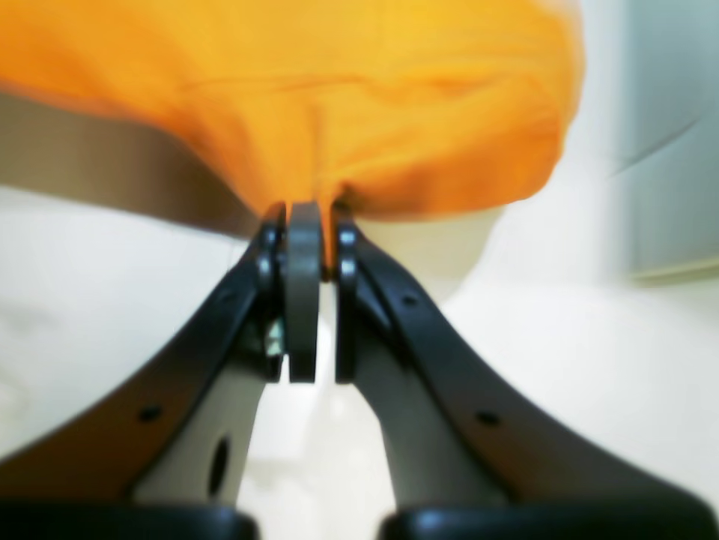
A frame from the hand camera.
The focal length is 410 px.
[request] What's the depth of the spot at (446, 383) in this frame?
[reply] 6.5 centimetres
[request] Depth reading at the spot at (144, 133)?
[reply] 35.5 centimetres
[request] Depth of the spot at (329, 445) from the viewer?
[reply] 32.1 centimetres
[request] Camera-to-spot at (40, 189) range?
[reply] 34.2 centimetres
